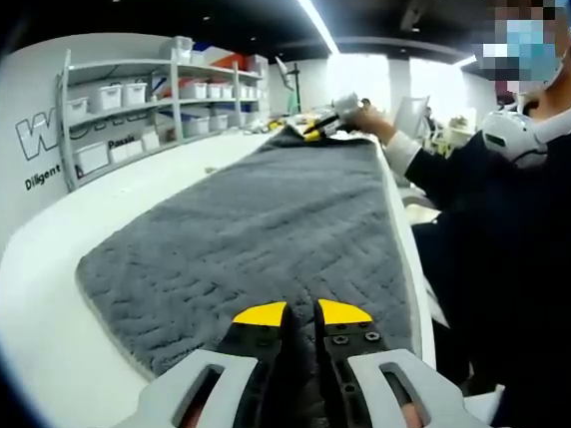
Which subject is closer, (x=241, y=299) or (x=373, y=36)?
(x=241, y=299)

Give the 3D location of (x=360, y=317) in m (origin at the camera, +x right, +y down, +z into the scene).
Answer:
(0.035, 0.049, 0.086)

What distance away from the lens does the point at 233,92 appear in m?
3.324

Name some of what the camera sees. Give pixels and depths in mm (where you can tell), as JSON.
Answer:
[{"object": "grey textured towel", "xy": [265, 219], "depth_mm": 222}, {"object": "white table", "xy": [125, 180]}, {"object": "person", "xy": [514, 200]}]

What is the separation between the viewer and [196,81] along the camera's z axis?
9.724ft

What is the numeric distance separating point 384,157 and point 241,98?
3786mm

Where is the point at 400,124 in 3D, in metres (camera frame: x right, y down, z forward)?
(0.772, -0.607, 1.182)

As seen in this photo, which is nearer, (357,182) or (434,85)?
(357,182)

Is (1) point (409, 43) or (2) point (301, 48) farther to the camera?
(2) point (301, 48)

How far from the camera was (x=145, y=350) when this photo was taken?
0.290ft

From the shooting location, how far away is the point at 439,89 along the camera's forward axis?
3520 millimetres

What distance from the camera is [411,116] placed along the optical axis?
1.060 m

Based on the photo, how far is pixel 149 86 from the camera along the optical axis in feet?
7.140

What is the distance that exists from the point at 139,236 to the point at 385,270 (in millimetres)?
261

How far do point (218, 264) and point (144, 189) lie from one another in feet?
1.226

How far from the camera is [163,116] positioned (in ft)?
8.448

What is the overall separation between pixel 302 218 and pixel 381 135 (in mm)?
440

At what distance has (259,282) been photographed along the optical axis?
14.5 cm
